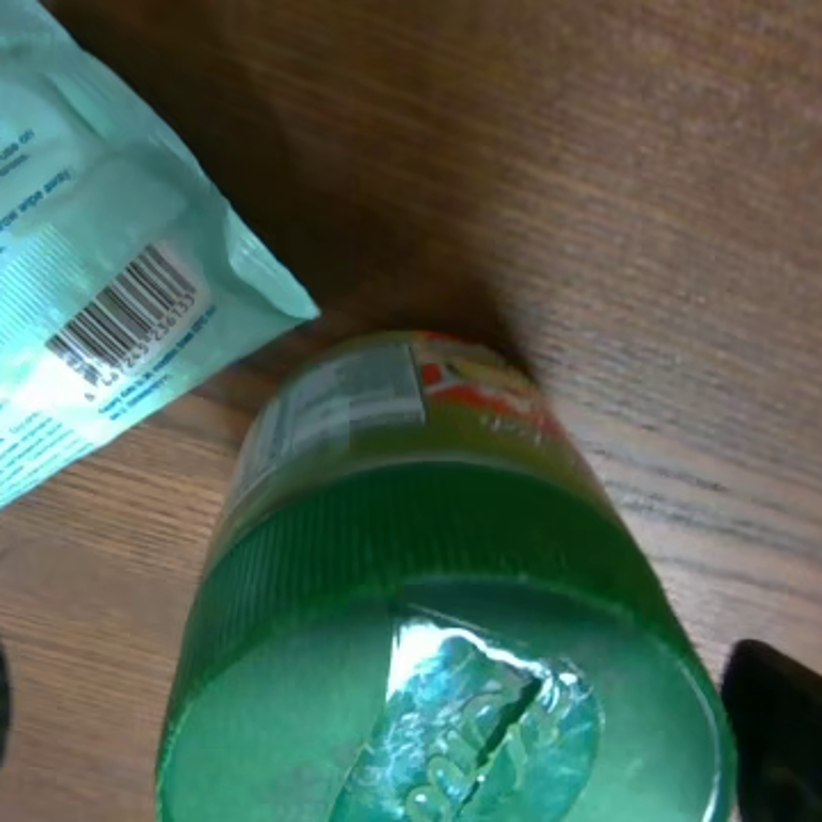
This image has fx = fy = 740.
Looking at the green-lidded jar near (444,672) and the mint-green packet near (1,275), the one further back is the mint-green packet.
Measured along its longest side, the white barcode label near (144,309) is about 2.4cm.
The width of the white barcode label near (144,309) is 1.3cm.
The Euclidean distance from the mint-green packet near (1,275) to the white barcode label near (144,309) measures 2.2cm.
